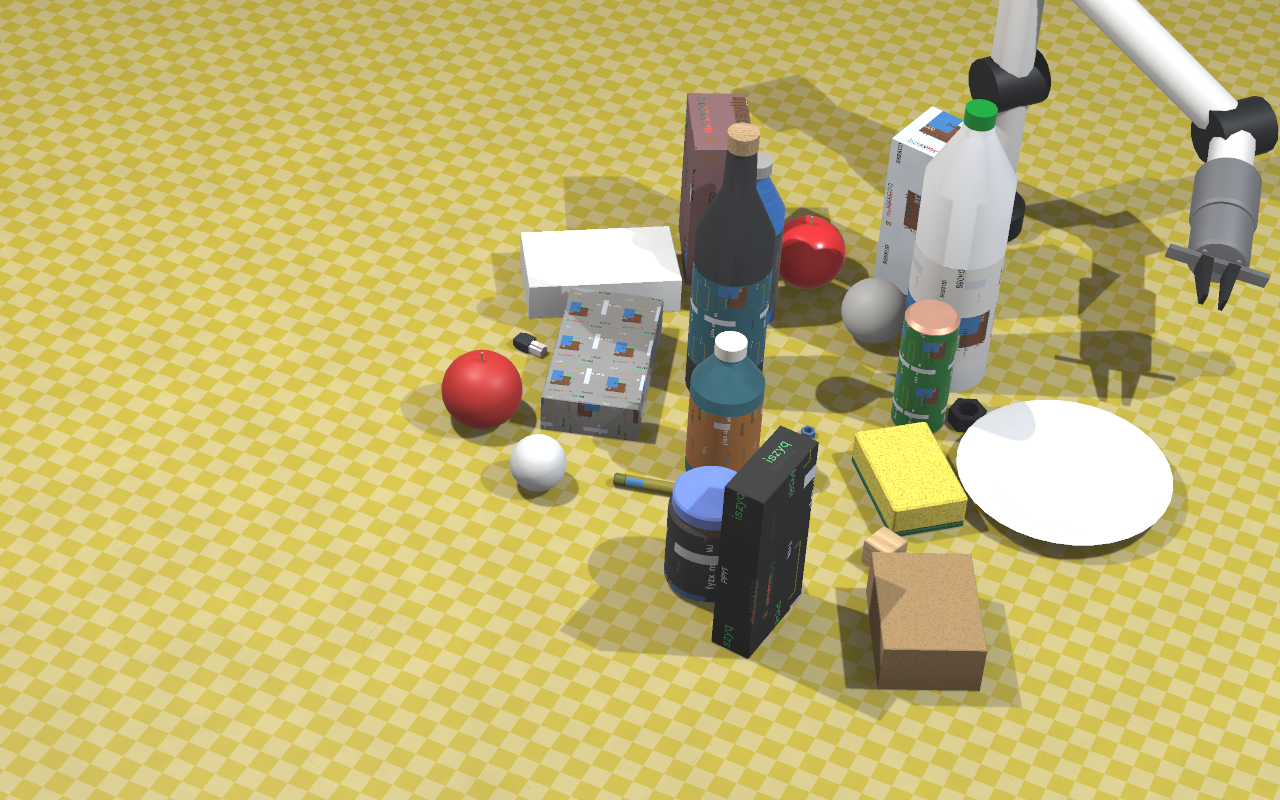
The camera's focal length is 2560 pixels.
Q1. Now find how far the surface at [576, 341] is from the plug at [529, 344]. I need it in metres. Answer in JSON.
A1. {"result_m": 0.06}

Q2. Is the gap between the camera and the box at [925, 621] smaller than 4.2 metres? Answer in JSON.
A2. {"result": true}

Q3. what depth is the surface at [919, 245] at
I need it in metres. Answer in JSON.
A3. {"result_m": 2.47}

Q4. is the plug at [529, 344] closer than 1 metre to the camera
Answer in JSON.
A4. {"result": false}

